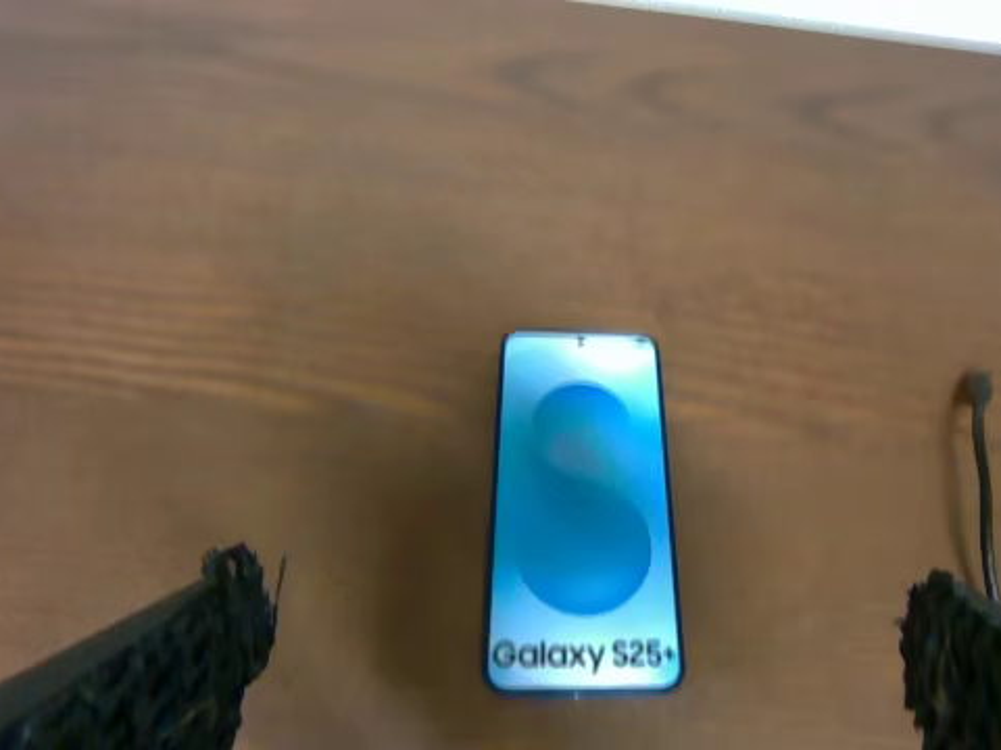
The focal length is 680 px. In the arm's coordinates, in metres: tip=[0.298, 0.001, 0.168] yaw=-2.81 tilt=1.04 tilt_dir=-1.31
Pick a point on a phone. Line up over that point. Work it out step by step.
Phone: pixel (584, 634)
Where the gripper would land: (521, 736)
Error right in the image ≈ 0.021 m
Error up in the image ≈ 0.034 m
Image right, in the arm's axes = (cos(yaw), sin(yaw)) = (cos(-2.81), sin(-2.81)) = (-0.946, -0.326)
Image up, in the arm's axes = (-sin(yaw), cos(yaw)) = (0.326, -0.946)
Move = error right · image right + error up · image up = 0.021 · (-0.946, -0.326) + 0.034 · (0.326, -0.946) = (-0.009, -0.039) m
Goal = tip + move = (0.298, 0.001) + (-0.009, -0.039) = (0.289, -0.038) m
Length of the move = √((-0.009)² + (-0.039)²) = 0.040 m
Lined up before the move (within 0.02 m)? 0.040 ≥ 0.02, so no
